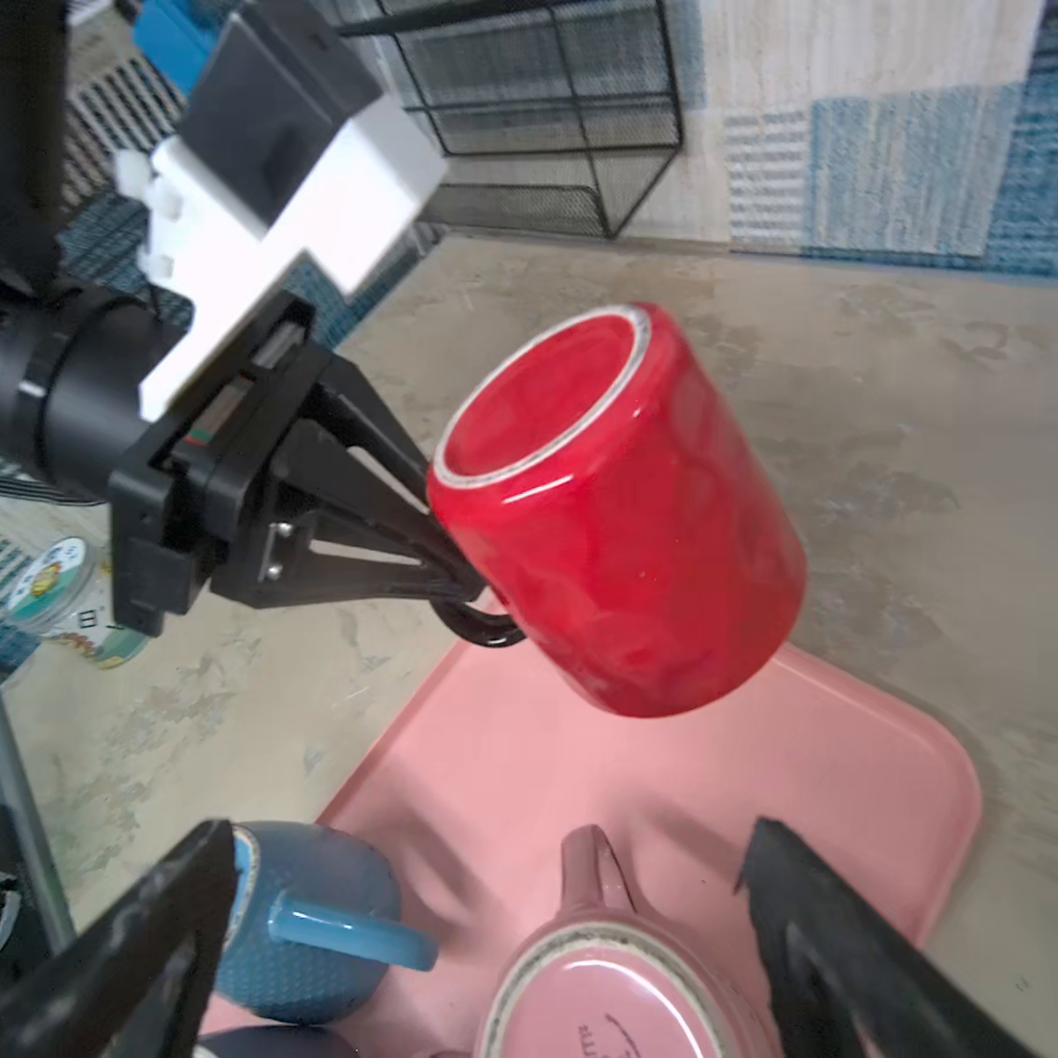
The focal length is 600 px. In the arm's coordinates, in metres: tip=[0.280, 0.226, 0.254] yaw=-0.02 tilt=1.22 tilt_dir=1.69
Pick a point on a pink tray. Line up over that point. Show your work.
Pink tray: pixel (503, 762)
Where the gripper would land: (632, 968)
Offset right in the image ≈ -0.080 m
Offset up in the image ≈ 0.110 m
Image right, in the arm's axes = (cos(yaw), sin(yaw)) = (cos(-0.02), sin(-0.02)) = (1.000, -0.020)
Image up, in the arm's axes = (-sin(yaw), cos(yaw)) = (0.020, 1.000)
Move = offset right × image right + offset up × image up = -0.080 × (1.000, -0.020) + 0.110 × (0.020, 1.000) = (-0.078, 0.112) m
Goal = tip + move = (0.280, 0.226) + (-0.078, 0.112) = (0.202, 0.338) m
Distance to move = √((-0.078)² + 0.112²) = 0.136 m
Lined up already (within 0.02 m)? 0.136 ≥ 0.02, so no
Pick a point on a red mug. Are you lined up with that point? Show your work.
Red mug: pixel (603, 497)
Where the gripper would land: (632, 968)
Offset right in the image ≈ 0.028 m (measured parallel to the ground, though from here the point appears left of the landing spot)
Offset up in the image ≈ 0.068 m
Image right, in the arm's axes = (cos(yaw), sin(yaw)) = (cos(-0.02), sin(-0.02)) = (1.000, -0.020)
Image up, in the arm's axes = (-sin(yaw), cos(yaw)) = (0.020, 1.000)
Move = offset right × image right + offset up × image up = 0.028 × (1.000, -0.020) + 0.068 × (0.020, 1.000) = (0.029, 0.067) m
Goal = tip + move = (0.280, 0.226) + (0.029, 0.067) = (0.309, 0.293) m
Distance to move = √(0.029² + 0.067²) = 0.073 m
Lined up (within 0.02 m)? 0.073 ≥ 0.02, so no
